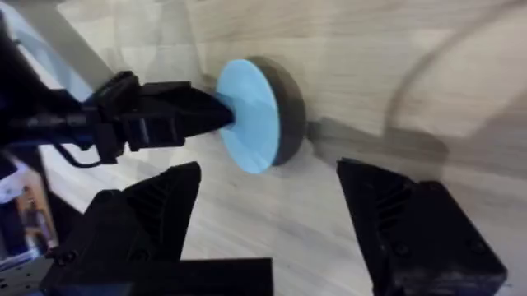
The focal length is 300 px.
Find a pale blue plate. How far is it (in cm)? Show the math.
Location: (244, 90)
Endpoints: (243, 60), (254, 173)
Size in pixels = √((254 - 243)² + (173 - 60)²) = 114 px
Physical size ≈ 11.1 cm
Distance from the camera = focal length × physical size / size in pixels = 300 × 11.1 / 114 = 29.2 cm
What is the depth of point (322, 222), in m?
0.297
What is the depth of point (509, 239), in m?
0.200
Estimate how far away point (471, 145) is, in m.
0.202
